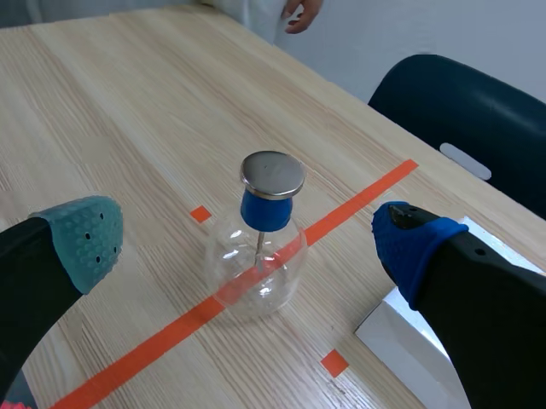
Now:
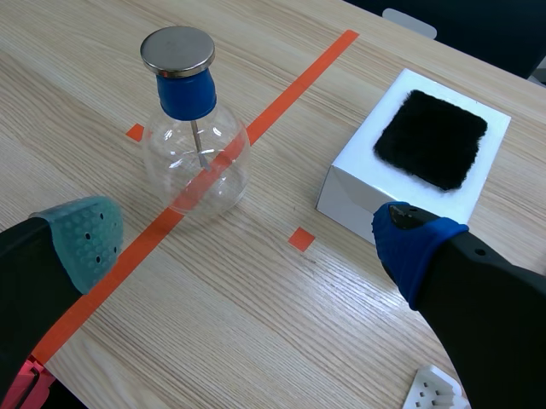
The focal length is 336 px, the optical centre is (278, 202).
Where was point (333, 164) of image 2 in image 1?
[385, 299]
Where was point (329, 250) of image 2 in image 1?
[361, 382]
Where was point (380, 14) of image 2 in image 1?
[438, 148]
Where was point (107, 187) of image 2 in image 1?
[161, 260]
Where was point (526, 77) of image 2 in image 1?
out of view
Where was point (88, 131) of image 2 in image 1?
[158, 202]
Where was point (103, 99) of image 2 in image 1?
[178, 175]
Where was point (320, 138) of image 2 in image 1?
[369, 259]
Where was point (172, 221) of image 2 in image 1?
[213, 310]
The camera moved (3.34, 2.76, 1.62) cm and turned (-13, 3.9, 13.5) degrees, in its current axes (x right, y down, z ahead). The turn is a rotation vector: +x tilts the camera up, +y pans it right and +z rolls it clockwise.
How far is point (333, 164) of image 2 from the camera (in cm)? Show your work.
Match in image 1: (385, 299)
Lens distortion: small
With the camera's turn undone = (385, 299) rotated by (13, -3.9, -13.5) degrees = (368, 196)
Disparity in x = 368 - 333 = 35 px
Pixels from centre = 368 - 278 = 90 px
Depth = (focal length * move right - pixels from centre * move ahead) / disparity = (336 * 3.34 - 90 * 1.62) / 35 = (1122.24 - 145.8) / 35 = 976.44 / 35 = 27.9 cm
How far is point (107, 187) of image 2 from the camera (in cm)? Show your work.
Match in image 1: (161, 260)
Lens distortion: small
With the camera's turn undone = (161, 260) rotated by (13, -3.9, -13.5) degrees = (146, 213)
Disparity in x = 146 - 107 = 39 px
Pixels from centre = 146 - 278 = -132 px
Depth = (focal length * move right - pixels from centre * move ahead) / disparity = (336 * 3.34 - (-132) * 1.62) / 39 = (1122.24 - (-213.84)) / 39 = 1336.08 / 39 = 34.3 cm
